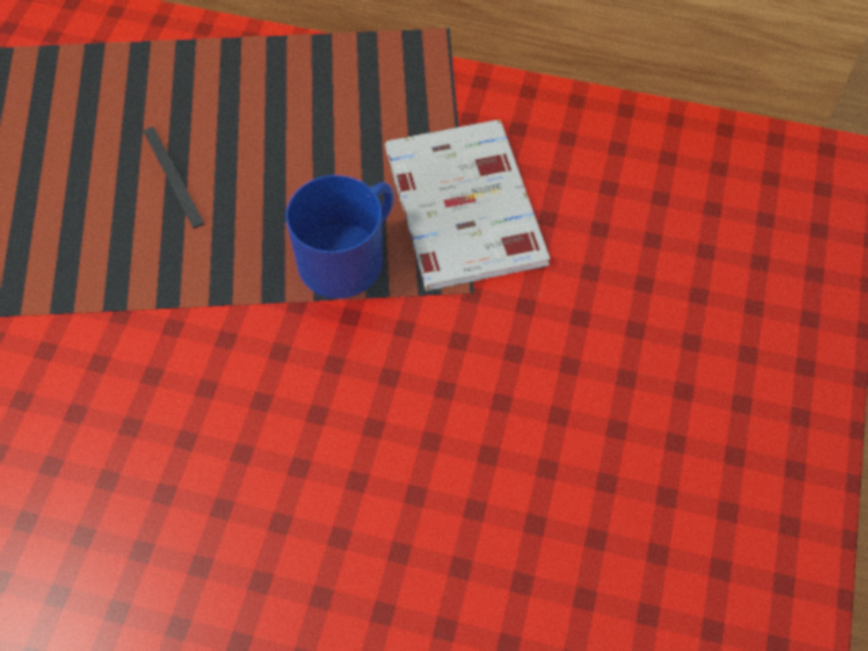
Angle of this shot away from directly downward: 30°
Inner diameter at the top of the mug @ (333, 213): 8.2 centimeters
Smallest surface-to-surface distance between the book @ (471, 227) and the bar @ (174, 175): 19.1 centimeters
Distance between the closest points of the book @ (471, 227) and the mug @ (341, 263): 2.1 centimeters
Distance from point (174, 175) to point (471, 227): 30.1 centimeters
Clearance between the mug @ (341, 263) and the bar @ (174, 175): 9.9 centimeters
